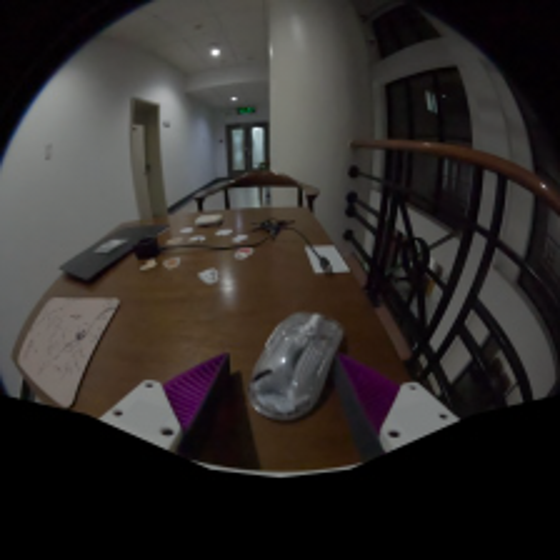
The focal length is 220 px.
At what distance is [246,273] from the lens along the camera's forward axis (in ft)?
1.141

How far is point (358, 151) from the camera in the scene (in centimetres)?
127.3

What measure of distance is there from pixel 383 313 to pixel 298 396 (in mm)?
1152

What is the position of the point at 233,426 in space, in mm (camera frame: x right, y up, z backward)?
(-38, -120, -146)

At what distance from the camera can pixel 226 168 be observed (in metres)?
6.197

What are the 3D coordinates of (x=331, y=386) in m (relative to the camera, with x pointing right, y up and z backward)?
(0.046, -0.098, -0.180)

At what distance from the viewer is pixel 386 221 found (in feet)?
3.272

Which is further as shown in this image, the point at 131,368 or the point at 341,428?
the point at 131,368

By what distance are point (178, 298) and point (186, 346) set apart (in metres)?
0.095

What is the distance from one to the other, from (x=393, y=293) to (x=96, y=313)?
115.3 cm

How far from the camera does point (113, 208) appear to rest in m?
1.916

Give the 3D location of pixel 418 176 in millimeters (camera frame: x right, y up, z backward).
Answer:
(3197, 2380, -3873)

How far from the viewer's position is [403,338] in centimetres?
97.3

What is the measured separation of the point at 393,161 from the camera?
2.705 feet

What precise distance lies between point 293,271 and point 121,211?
2781 millimetres

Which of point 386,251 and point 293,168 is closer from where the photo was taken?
point 386,251

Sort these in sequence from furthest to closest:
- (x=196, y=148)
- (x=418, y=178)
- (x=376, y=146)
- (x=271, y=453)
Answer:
1. (x=196, y=148)
2. (x=418, y=178)
3. (x=376, y=146)
4. (x=271, y=453)

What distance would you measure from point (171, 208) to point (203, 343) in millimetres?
4239

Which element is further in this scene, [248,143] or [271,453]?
[248,143]

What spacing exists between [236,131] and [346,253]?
6117mm

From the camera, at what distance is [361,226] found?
1612mm

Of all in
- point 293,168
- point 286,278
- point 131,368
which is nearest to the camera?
point 131,368

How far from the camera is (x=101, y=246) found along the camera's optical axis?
0.456m
